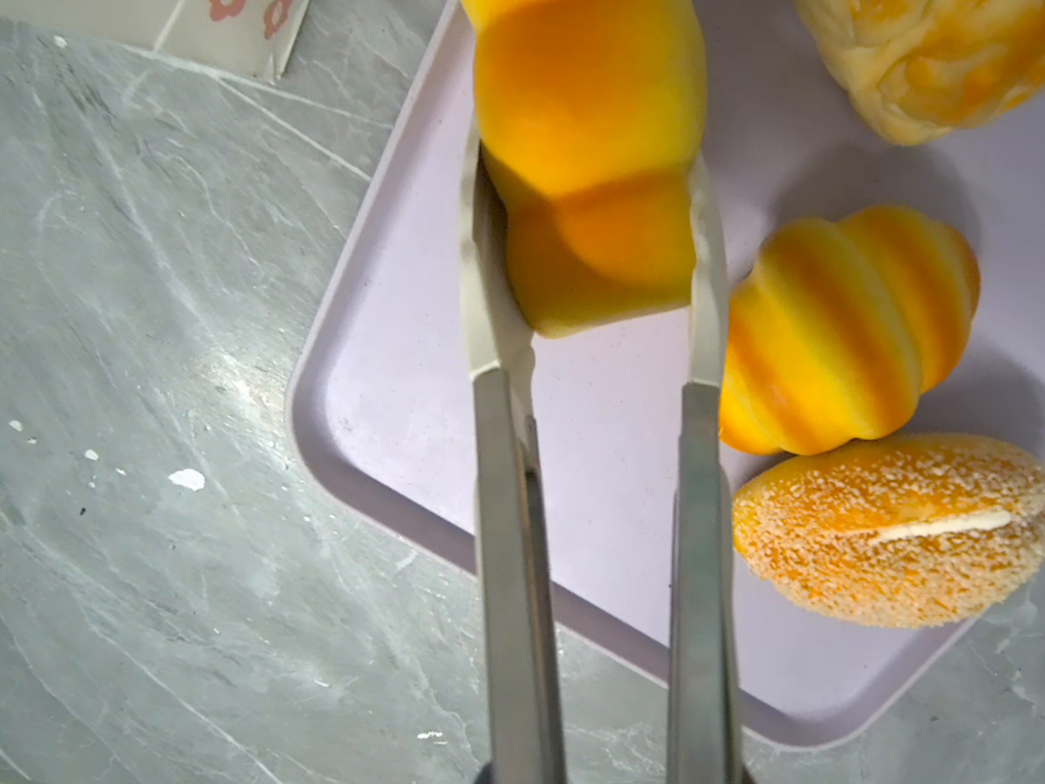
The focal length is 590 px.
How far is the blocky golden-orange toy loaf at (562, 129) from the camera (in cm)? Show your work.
Physical span ≈ 4.8 cm
Edges: (483, 144), (706, 104)
Span in pixels = √((706 - 483)² + (144 - 104)²) = 227 px
Depth = focal length × physical span / span in pixels = 590 × 4.8 / 227 = 12.5 cm
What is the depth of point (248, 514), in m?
0.238
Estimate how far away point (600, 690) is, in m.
0.270
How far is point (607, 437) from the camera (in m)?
0.223
